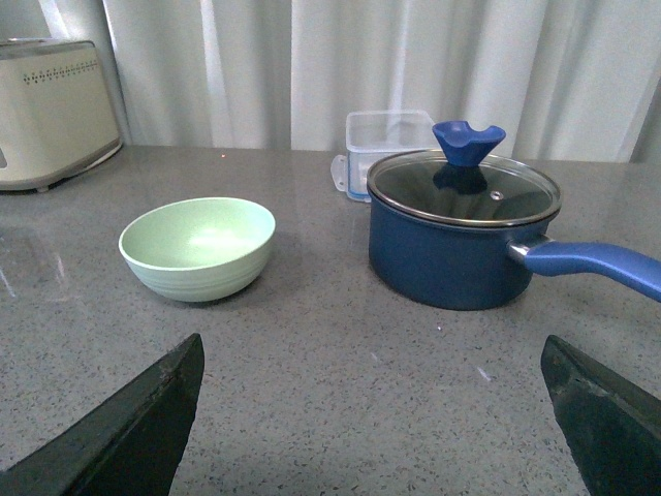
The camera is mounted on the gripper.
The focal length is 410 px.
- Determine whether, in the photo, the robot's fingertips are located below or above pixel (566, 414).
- above
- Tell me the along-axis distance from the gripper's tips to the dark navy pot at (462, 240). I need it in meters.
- 0.199 meters
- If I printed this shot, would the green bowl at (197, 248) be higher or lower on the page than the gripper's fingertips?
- higher
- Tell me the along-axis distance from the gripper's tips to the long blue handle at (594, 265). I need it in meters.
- 0.146 meters
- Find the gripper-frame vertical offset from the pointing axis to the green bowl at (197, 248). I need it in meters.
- down 0.136 meters
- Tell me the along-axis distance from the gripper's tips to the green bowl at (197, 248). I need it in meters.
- 0.288 meters
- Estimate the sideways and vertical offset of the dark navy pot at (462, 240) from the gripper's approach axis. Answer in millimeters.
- right 91 millimeters, then down 78 millimeters
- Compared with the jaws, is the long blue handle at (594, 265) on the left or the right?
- right
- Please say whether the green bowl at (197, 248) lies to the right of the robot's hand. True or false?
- false
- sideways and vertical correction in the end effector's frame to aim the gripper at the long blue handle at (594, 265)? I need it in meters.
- right 0.159 meters, then down 0.067 meters
